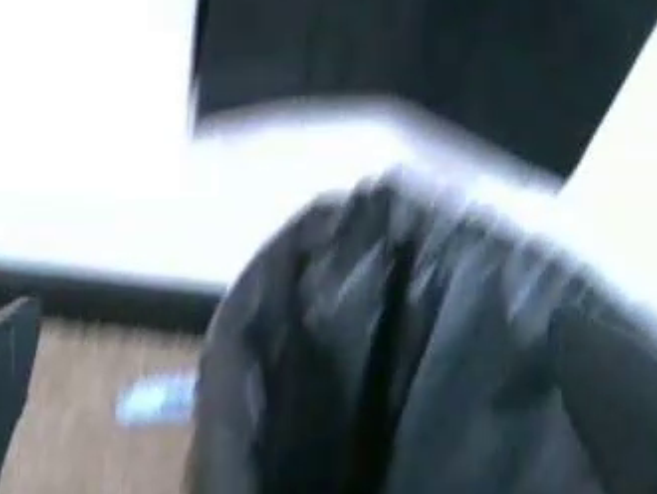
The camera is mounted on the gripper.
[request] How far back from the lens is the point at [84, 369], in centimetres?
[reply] 52cm
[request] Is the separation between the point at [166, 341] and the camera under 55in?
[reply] Yes
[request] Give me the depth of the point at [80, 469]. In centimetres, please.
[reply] 47cm
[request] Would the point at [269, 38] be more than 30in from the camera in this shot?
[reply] No
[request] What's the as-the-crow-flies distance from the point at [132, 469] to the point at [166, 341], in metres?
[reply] 0.10m
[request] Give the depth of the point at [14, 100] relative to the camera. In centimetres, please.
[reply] 42cm
